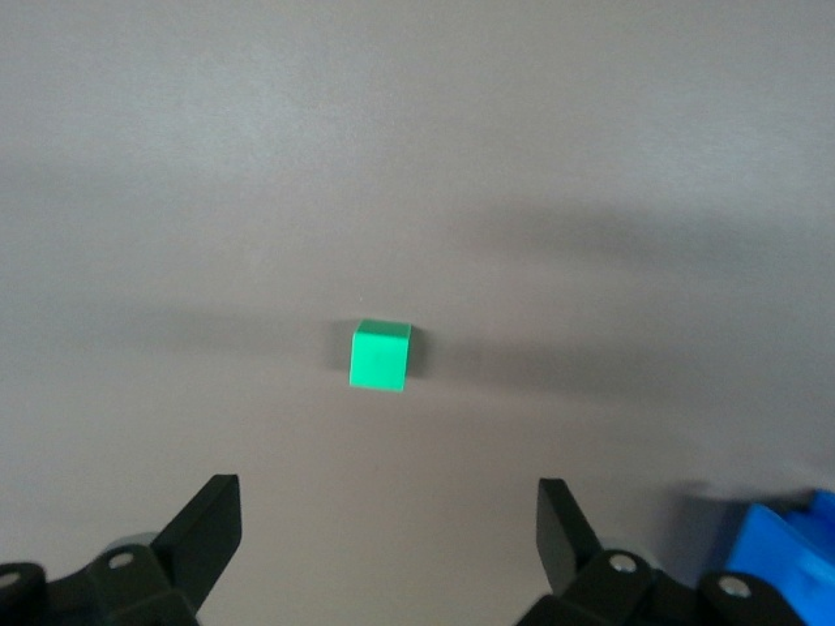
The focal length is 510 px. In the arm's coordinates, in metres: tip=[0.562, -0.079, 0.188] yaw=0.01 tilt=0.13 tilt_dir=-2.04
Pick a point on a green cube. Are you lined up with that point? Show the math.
Green cube: at (381, 356)
Spot straight below the gripper: (422, 353)
Error right in the image ~ -0.024 m
Error up in the image ~ 0.007 m
Image right, in the arm's axes = (cos(yaw), sin(yaw)) = (cos(0.01), sin(0.01)) = (1.000, 0.010)
Image up, in the arm's axes = (-sin(yaw), cos(yaw)) = (-0.010, 1.000)
Move = error right * image right + error up * image up = -0.024 * (1.000, 0.010) + 0.007 * (-0.010, 1.000) = (-0.024, 0.007) m
Goal = tip + move = (0.562, -0.079) + (-0.024, 0.007) = (0.538, -0.072) m
Length of the move = sqrt((-0.024)**2 + 0.007**2) = 0.025 m
Lined up (within 0.02 m)? 0.025 >= 0.02, so no
